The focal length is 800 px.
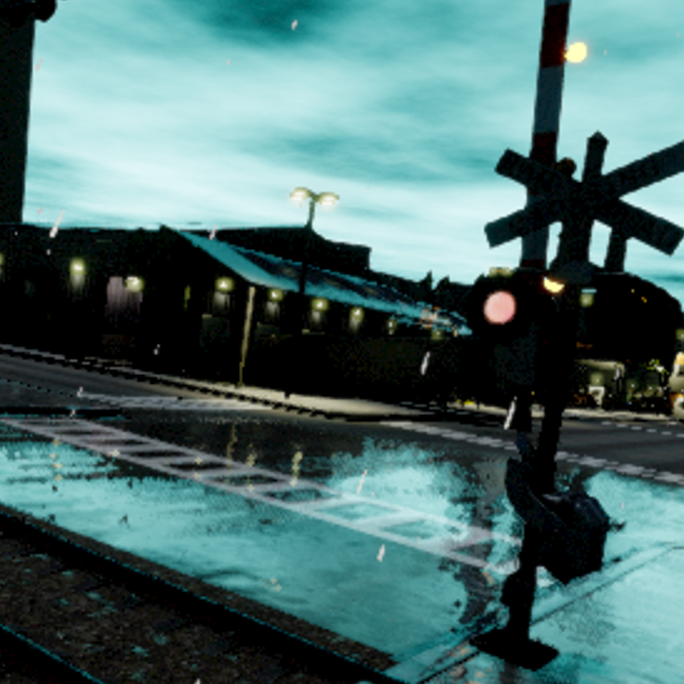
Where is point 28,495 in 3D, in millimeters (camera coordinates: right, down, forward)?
(-5166, 2540, 12437)

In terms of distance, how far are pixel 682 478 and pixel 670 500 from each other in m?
7.58

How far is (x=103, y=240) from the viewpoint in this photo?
47.2 metres

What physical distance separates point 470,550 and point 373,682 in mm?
7138

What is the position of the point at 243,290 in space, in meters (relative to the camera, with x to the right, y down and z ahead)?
(-6.33, -2.99, 49.20)

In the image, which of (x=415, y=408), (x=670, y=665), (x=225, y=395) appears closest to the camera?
(x=670, y=665)

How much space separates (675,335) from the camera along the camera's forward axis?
311 inches

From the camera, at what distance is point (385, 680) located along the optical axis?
6604mm

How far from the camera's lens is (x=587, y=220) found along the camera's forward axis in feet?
26.7

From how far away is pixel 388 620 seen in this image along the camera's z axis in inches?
365

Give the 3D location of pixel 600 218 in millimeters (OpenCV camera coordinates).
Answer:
(2386, -1131, 8005)

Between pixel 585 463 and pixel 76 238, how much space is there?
108ft

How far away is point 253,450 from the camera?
70.0 feet

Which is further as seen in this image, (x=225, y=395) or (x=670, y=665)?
(x=225, y=395)

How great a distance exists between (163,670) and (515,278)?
5.01 meters

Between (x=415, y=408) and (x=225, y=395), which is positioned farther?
(x=415, y=408)

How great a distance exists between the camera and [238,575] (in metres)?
10.0

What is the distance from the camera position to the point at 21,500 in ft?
39.5

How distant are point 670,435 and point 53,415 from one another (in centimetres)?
4882

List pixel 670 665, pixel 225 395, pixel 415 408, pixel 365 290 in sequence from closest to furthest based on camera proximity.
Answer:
pixel 670 665
pixel 225 395
pixel 415 408
pixel 365 290

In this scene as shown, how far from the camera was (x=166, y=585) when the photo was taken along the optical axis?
8.08 metres

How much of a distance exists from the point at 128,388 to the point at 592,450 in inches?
826

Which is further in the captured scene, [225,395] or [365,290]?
[365,290]
